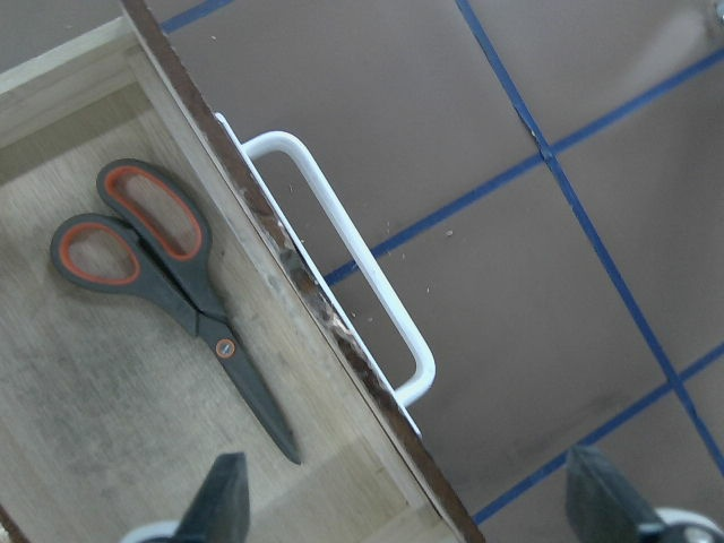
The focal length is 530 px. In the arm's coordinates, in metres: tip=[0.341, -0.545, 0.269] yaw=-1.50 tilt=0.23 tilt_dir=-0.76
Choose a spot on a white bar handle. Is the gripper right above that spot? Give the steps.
White bar handle: pixel (375, 275)
Where the gripper would land: (345, 387)
Error right in the image ≈ 0.016 m
Error up in the image ≈ 0.064 m
Image right, in the arm's axes = (cos(yaw), sin(yaw)) = (cos(-1.50), sin(-1.50)) = (0.071, -0.997)
Image up, in the arm's axes = (-sin(yaw), cos(yaw)) = (0.997, 0.071)
Move = error right × image right + error up × image up = 0.016 × (0.071, -0.997) + 0.064 × (0.997, 0.071) = (0.065, -0.011) m
Target = tip + move = (0.341, -0.545) + (0.065, -0.011) = (0.406, -0.556) m
Distance to move = √(0.065² + (-0.011)²) = 0.066 m
Lined up (within 0.02 m)? 0.066 ≥ 0.02, so no
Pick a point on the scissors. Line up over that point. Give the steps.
Scissors: pixel (170, 284)
Where the gripper would land: (345, 387)
Error right in the image ≈ -0.096 m
Error up in the image ≈ 0.061 m
Image right, in the arm's axes = (cos(yaw), sin(yaw)) = (cos(-1.50), sin(-1.50)) = (0.071, -0.997)
Image up, in the arm's axes = (-sin(yaw), cos(yaw)) = (0.997, 0.071)
Move = error right × image right + error up × image up = -0.096 × (0.071, -0.997) + 0.061 × (0.997, 0.071) = (0.054, 0.100) m
Target = tip + move = (0.341, -0.545) + (0.054, 0.100) = (0.395, -0.445) m
Distance to move = √(0.054² + 0.100²) = 0.114 m
Lined up already (within 0.02 m)? 0.114 ≥ 0.02, so no
